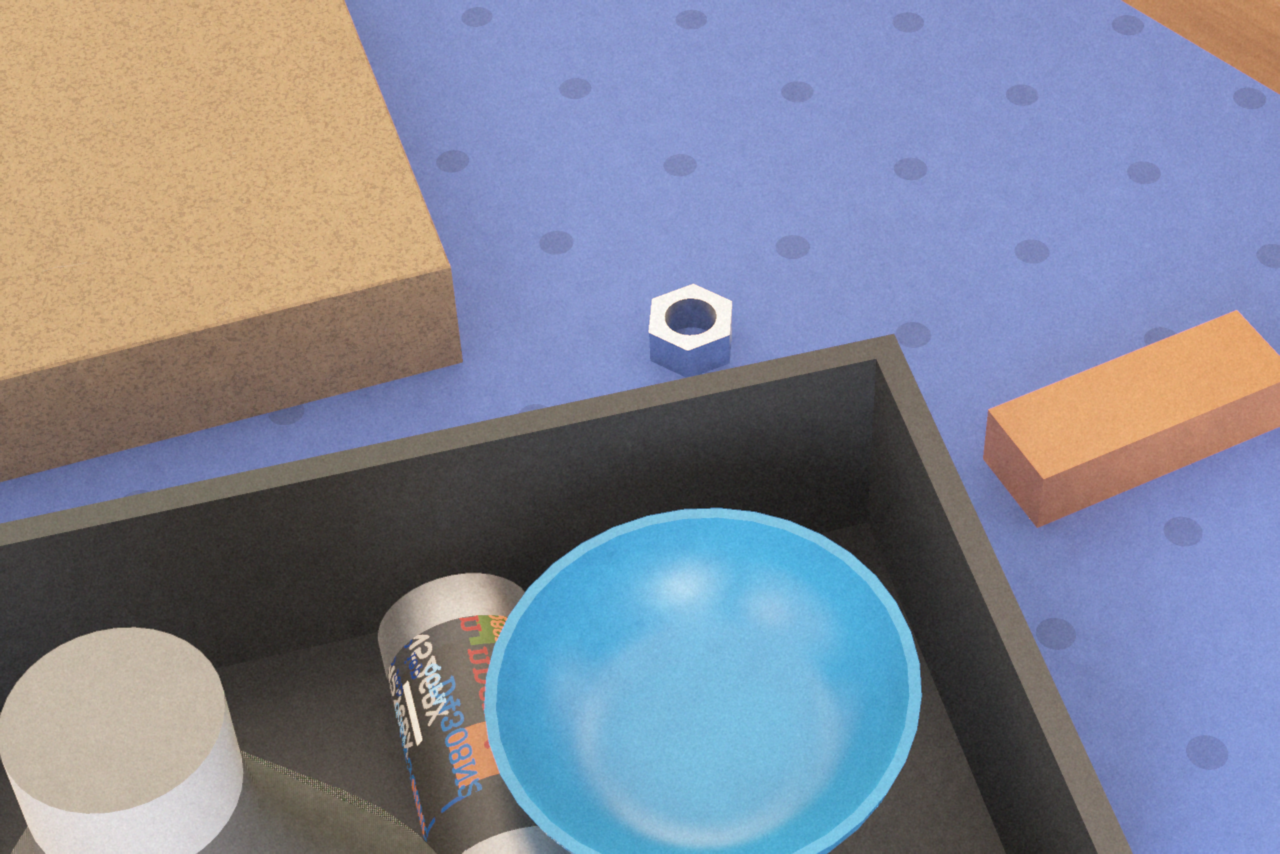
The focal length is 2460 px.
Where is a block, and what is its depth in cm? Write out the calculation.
Pixel: (1134, 418)
Edge pixels: (1112, 360), (1159, 476)
Apparent span = sqrt((1159 - 1112)^2 + (476 - 360)^2) = 125 px
True span: about 3.8 cm
Depth = focal length * true span / apparent span = 2460 * 3.8 / 125 = 74.8 cm
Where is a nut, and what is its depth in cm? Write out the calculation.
Pixel: (689, 315)
Edge pixels: (649, 331), (731, 331)
Apparent span = 731 - 649 = 82 px
True span: about 2.6 cm
Depth = focal length * true span / apparent span = 2460 * 2.6 / 82 = 78.0 cm
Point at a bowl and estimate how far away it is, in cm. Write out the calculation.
Pixel: (703, 690)
Edge pixels: (486, 681), (919, 681)
Apparent span = 919 - 486 = 433 px
True span: about 11.0 cm
Depth = focal length * true span / apparent span = 2460 * 11.0 / 433 = 62.5 cm
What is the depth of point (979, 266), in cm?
81.9
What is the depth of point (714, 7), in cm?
91.5
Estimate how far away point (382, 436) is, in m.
0.777
